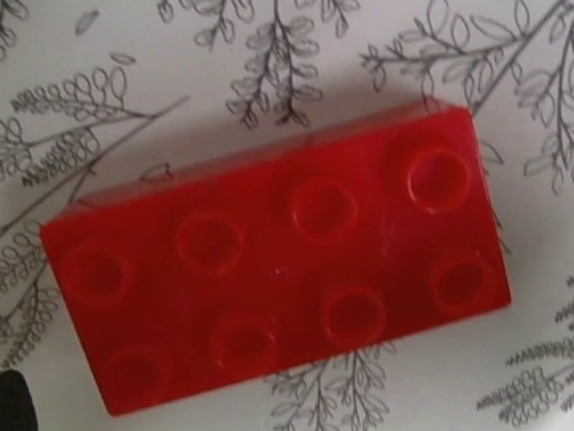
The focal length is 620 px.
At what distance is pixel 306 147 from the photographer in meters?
0.088

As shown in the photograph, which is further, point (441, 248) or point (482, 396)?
point (482, 396)

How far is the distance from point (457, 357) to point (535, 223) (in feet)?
0.094

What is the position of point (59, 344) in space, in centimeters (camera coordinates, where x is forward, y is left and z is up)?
(11.4, 4.0, -2.3)

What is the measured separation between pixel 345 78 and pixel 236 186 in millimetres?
29

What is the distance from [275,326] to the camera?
93mm

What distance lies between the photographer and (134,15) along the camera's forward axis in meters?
0.099

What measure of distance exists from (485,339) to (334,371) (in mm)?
29

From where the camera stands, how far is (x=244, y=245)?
0.291 ft

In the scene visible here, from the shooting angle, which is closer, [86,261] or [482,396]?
[86,261]

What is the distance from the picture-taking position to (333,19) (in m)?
0.100

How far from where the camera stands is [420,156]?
8.5 cm

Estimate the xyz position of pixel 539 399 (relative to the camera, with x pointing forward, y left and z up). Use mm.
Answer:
(118, -48, -35)

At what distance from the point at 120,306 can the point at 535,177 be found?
0.237 feet

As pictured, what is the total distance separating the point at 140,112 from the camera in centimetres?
10.4

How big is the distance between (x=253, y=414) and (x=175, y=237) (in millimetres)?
46

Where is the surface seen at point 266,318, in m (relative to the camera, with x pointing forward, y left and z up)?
(0.092, 0.003, -0.015)

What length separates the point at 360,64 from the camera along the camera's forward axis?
10.2 centimetres

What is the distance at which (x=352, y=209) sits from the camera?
0.086m

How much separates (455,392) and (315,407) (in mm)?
27
